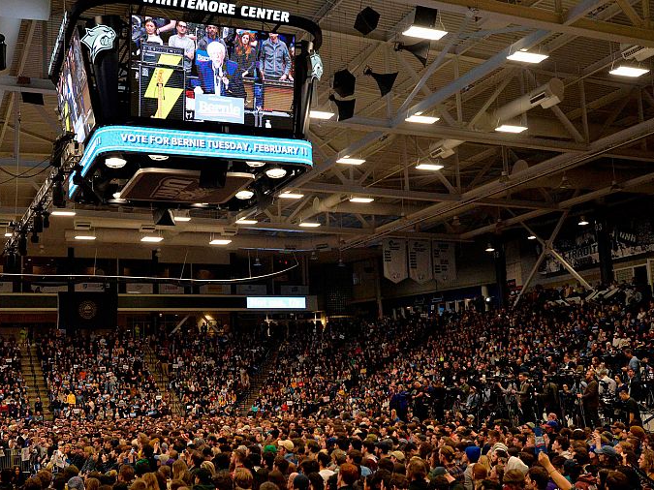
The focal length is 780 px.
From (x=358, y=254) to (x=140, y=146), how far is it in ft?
112

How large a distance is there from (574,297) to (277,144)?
23322 mm

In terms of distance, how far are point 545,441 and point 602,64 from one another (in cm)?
782

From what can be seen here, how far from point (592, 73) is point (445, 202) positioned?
837 cm

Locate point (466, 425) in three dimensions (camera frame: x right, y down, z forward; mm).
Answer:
(2795, 3627, 15750)

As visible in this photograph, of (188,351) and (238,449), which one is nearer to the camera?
(238,449)

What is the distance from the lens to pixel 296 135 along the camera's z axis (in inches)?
318

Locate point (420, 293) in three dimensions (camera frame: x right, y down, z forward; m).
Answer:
(4.87, 2.54, 40.68)

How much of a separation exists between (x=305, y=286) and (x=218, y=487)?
115 ft

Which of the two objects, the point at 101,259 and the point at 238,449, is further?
the point at 101,259

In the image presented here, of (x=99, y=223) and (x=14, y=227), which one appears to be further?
(x=99, y=223)

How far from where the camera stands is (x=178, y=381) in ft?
119

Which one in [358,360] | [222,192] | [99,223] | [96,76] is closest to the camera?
[96,76]

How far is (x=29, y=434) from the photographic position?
21276 millimetres

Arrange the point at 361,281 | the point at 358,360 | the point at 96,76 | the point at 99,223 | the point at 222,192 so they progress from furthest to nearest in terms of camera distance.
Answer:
the point at 361,281, the point at 358,360, the point at 99,223, the point at 222,192, the point at 96,76

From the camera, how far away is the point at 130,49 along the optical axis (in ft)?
23.6

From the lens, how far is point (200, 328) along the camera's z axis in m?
42.1

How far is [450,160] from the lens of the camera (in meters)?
23.5

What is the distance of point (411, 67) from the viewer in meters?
13.7

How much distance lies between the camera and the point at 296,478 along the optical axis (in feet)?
22.6

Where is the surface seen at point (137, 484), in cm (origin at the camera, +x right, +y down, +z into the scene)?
(-168, 213, 682)

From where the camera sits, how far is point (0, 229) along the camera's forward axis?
27.8 meters

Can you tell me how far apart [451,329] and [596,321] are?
8578mm
